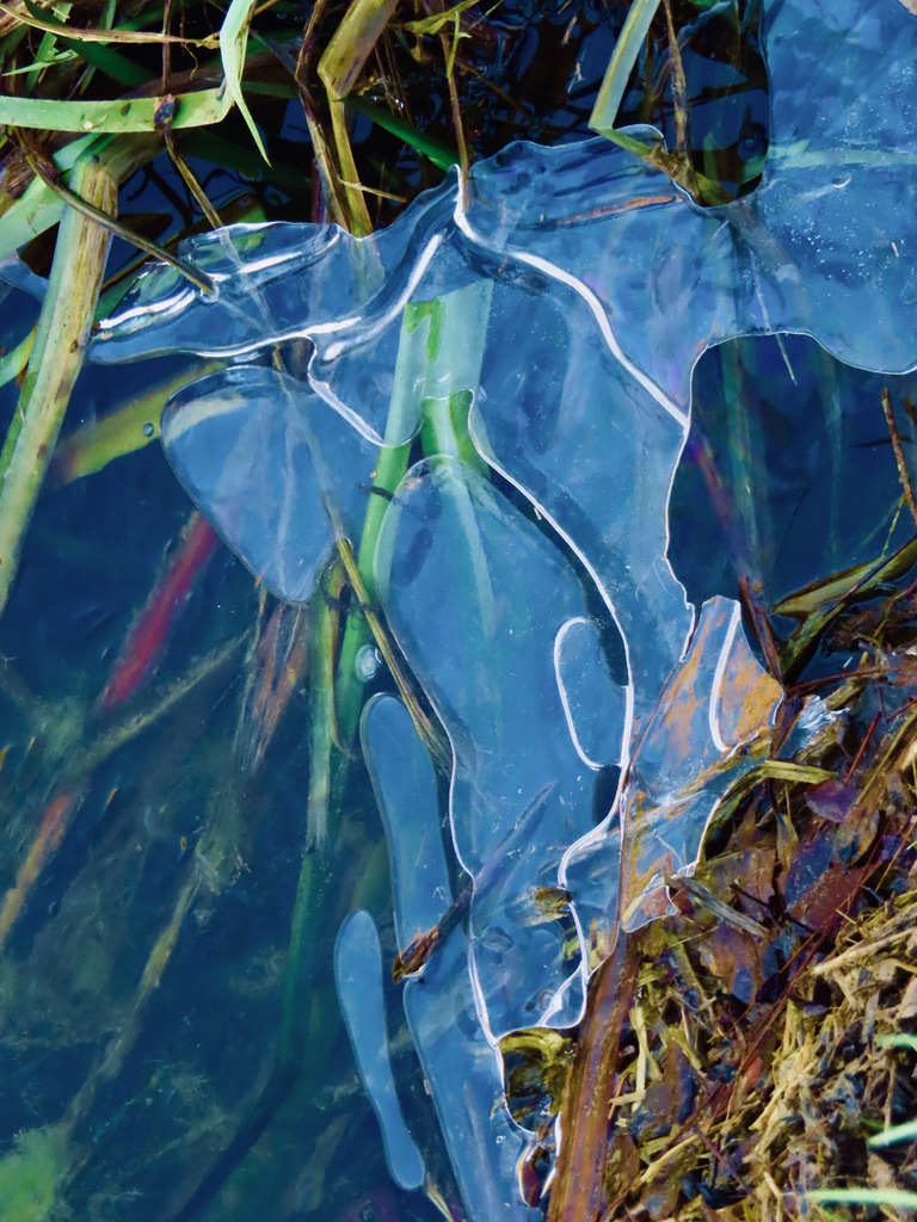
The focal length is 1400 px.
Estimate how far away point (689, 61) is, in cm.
41.4
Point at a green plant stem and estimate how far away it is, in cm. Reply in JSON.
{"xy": [444, 431], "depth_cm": 41.9}
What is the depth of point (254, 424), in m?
0.424
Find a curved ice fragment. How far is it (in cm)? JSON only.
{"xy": [493, 717], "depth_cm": 42.0}
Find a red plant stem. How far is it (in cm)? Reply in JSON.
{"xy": [160, 613], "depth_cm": 42.7}
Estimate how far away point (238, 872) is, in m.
0.425
